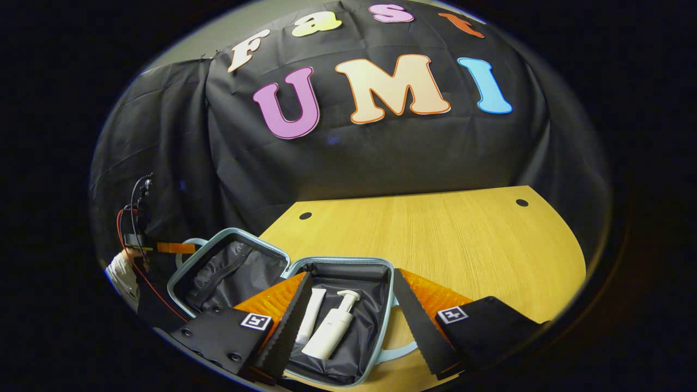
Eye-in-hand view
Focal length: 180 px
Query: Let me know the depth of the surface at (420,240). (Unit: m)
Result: 0.45 m
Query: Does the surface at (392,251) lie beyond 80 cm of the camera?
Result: No
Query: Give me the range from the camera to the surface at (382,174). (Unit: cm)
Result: 67 cm
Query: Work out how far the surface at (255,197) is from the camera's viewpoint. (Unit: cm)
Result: 83 cm
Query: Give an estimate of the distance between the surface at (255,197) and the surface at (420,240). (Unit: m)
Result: 0.81 m
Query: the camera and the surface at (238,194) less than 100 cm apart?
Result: Yes
